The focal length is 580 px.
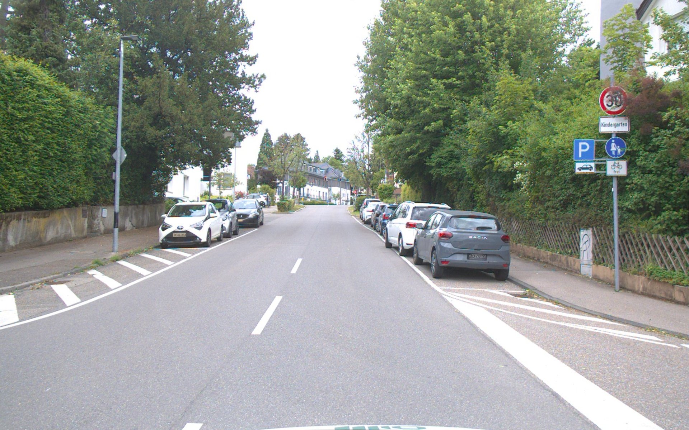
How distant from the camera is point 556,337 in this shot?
7612mm

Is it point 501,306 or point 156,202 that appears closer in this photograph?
point 501,306

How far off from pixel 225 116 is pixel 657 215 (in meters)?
20.6

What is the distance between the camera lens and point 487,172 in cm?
2153

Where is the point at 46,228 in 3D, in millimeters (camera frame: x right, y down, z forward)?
(-9214, 479, 17599)

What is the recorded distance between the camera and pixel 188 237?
18.9 metres

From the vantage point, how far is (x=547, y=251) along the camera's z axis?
16278 mm

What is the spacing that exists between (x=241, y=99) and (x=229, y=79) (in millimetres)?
1575

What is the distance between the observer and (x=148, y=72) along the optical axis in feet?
80.5

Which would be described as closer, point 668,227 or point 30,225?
point 668,227

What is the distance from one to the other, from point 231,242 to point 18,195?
24.9 feet

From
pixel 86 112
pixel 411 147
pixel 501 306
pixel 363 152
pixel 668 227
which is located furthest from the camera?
pixel 363 152

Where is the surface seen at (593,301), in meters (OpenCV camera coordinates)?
(4.32, 1.53, 10.29)

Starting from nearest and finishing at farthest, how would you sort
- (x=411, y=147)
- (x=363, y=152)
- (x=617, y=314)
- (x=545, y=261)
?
(x=617, y=314)
(x=545, y=261)
(x=411, y=147)
(x=363, y=152)

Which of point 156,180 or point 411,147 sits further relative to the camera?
point 411,147

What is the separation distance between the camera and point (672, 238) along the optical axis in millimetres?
10914

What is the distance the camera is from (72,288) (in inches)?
436

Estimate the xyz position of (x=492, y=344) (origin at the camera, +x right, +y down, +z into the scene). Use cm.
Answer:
(170, 152, 695)

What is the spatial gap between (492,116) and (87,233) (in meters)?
14.8

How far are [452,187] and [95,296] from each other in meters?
20.5

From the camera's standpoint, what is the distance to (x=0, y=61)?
45.4 feet

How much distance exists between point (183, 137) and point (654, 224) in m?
17.0

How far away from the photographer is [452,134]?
2744 cm
